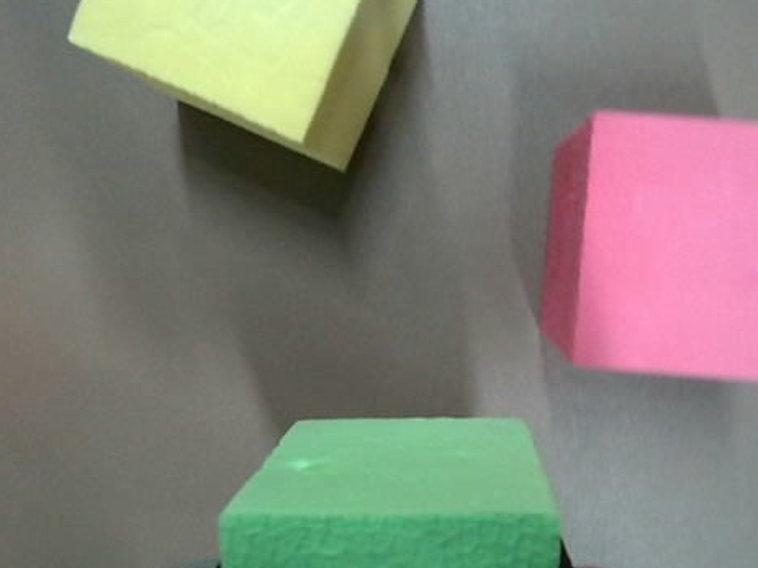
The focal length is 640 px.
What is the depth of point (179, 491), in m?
0.221
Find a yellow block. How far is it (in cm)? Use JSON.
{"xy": [262, 17], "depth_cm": 14.5}
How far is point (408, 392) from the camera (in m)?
0.214
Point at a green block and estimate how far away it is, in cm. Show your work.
Position in the image: (388, 545)
Opposite edges: (221, 558), (557, 558)
Size in pixels = 557 - 221 = 336 px
Physical size ~ 6.0 cm
Depth = focal length * physical size / size in pixels = 640 * 6.0 / 336 = 11.4 cm
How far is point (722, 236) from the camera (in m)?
0.145
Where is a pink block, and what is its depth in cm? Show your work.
Position in the image: (691, 231)
Opposite edges: (682, 376), (703, 118)
Size in pixels = sqrt((703 - 682)**2 + (376 - 118)**2) = 259 px
Physical size ~ 5.9 cm
Depth = focal length * physical size / size in pixels = 640 * 5.9 / 259 = 14.6 cm
